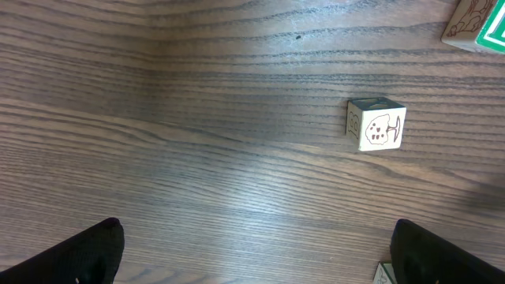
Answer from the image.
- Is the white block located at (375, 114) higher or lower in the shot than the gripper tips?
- higher
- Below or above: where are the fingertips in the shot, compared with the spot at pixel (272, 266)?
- above
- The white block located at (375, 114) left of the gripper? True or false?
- false
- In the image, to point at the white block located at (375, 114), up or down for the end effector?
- up
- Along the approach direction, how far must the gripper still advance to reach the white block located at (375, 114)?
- around 9 cm
